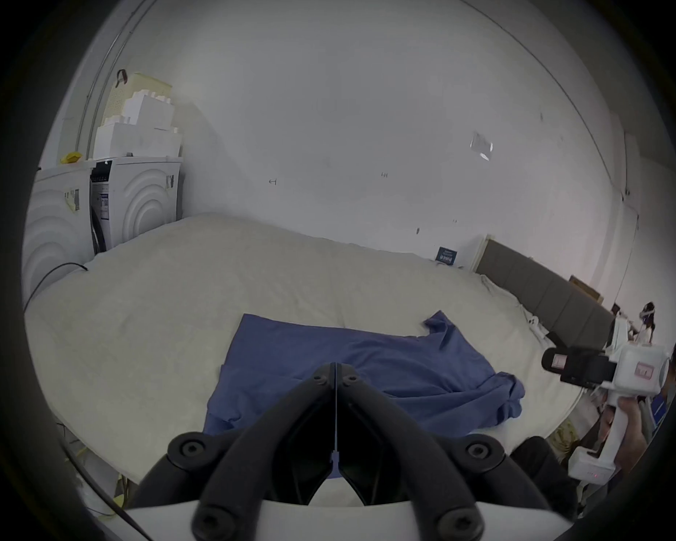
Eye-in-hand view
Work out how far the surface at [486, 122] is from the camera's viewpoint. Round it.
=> Approximately 103 centimetres.
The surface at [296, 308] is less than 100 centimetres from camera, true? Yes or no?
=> Yes.
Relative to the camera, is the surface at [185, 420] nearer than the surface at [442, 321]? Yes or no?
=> Yes.
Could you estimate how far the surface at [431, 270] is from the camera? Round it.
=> 113 centimetres.
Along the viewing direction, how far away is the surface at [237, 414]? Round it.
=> Approximately 22 centimetres.
